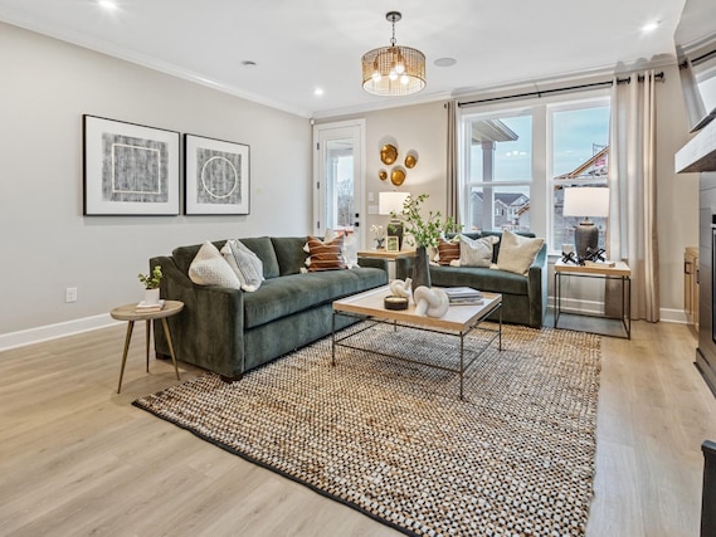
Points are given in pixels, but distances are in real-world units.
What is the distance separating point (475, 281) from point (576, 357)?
122 centimetres

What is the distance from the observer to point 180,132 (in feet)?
14.7

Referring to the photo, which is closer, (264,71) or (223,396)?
(223,396)

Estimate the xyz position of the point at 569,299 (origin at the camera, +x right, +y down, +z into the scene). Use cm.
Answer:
(231, 34, 454)

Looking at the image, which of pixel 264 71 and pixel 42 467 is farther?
pixel 264 71

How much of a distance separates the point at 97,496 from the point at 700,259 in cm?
361

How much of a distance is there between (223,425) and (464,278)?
2.72 meters

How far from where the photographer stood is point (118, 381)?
262 cm

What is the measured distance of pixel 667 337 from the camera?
139 inches

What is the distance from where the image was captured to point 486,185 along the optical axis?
5067mm

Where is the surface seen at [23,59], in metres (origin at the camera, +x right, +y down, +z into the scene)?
(-2.59, -1.62, 3.34)

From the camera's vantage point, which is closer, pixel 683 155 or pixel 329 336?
pixel 683 155

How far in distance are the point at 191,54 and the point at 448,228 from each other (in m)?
2.98

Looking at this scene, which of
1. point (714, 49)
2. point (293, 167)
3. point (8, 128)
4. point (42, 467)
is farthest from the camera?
point (293, 167)

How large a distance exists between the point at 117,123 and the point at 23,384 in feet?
7.85

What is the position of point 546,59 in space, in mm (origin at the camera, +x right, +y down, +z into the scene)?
(1833, -2025, 4047)

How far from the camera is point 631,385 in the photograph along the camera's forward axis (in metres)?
2.53

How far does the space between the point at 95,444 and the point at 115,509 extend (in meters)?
0.54

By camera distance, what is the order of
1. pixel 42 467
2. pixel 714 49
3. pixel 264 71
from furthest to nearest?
pixel 264 71 > pixel 714 49 > pixel 42 467

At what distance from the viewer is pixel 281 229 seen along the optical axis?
583 centimetres

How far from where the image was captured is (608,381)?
102 inches

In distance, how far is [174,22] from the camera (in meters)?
3.36

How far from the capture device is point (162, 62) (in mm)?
4204
